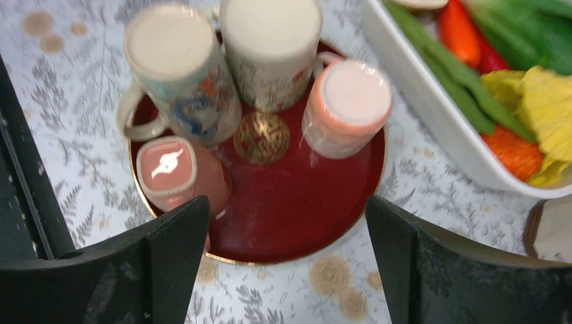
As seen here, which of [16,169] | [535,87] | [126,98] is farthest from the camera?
[16,169]

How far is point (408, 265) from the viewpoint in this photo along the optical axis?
0.097 metres

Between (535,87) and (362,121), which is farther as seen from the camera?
(535,87)

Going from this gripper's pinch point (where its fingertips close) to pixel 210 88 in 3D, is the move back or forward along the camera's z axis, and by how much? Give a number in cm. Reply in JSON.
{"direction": "forward", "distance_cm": 11.1}

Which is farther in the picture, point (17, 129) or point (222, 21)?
point (17, 129)

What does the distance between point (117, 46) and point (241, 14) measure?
0.710 ft

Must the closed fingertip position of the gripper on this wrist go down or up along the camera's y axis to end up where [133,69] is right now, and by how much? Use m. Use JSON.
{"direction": "up", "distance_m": 0.095}

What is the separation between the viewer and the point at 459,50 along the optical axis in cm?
37.5

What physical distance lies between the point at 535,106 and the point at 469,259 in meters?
0.320

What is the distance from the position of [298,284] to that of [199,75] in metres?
0.241

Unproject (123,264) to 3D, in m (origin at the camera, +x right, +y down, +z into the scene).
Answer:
(-0.042, 0.025, 0.073)

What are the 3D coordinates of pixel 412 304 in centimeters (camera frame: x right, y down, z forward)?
(4.0, 4.5, 9.4)

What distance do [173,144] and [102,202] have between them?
159mm

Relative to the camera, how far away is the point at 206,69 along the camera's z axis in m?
0.241

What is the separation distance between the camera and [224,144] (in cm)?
36.0

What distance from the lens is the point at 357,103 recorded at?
287 mm

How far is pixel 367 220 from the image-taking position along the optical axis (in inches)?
5.77

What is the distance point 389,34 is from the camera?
0.335 meters

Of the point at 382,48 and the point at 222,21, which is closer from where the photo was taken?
the point at 222,21

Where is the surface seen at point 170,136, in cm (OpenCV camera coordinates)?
(-14.6, -3.6, 36.1)

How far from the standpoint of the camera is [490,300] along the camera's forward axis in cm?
5.7

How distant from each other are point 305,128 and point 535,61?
28.7cm

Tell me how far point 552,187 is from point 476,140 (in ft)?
0.308

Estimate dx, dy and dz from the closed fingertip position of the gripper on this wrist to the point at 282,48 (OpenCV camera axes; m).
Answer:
(-0.005, -0.127, 0.123)

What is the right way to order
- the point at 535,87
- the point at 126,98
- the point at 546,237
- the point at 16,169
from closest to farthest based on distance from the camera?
1. the point at 126,98
2. the point at 535,87
3. the point at 546,237
4. the point at 16,169

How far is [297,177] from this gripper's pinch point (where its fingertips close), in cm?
20.6

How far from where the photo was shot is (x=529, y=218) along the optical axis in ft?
1.181
